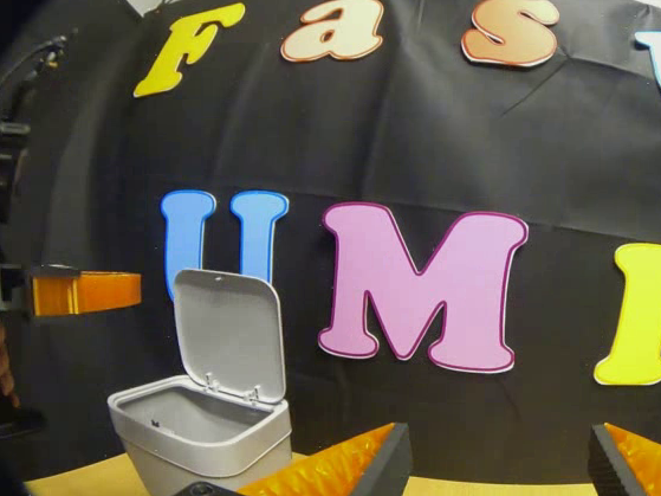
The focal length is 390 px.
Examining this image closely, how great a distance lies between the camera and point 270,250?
821mm

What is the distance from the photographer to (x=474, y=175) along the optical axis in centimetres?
68.7

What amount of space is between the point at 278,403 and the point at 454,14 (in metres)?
1.014

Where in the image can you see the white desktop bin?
(199, 430)

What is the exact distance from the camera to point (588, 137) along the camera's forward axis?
2.032 feet

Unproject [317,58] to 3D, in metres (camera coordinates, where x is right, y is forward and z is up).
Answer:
(-0.081, 0.826, 0.513)

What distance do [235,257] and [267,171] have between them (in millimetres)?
223

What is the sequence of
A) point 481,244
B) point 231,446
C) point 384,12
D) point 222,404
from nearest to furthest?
point 231,446, point 222,404, point 481,244, point 384,12

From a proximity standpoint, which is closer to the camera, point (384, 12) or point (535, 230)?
point (535, 230)

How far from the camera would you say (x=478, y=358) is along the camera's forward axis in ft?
2.150

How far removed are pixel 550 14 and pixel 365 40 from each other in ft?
1.586

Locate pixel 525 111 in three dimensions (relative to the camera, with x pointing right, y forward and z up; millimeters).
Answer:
(380, 668, 338)

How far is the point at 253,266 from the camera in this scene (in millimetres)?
827

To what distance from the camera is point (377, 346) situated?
2.390 ft

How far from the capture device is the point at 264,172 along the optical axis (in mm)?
835

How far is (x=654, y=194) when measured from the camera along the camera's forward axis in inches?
22.08

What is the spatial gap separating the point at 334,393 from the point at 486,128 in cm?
71.2

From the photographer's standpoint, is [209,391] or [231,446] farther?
[209,391]
